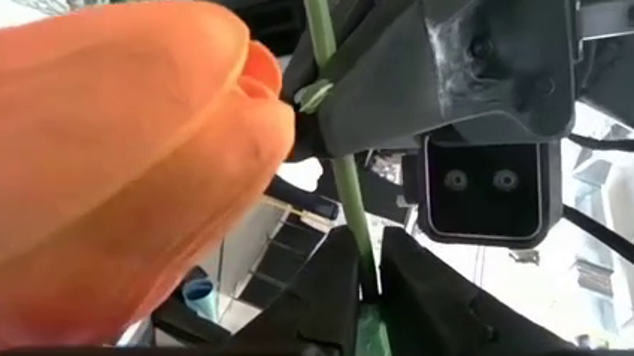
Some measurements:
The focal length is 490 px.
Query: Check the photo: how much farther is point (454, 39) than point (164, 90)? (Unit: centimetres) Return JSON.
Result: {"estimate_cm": 5.5}
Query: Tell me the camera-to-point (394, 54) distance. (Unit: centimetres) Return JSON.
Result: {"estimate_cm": 12.1}
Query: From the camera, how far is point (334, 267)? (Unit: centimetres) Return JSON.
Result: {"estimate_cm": 8.3}
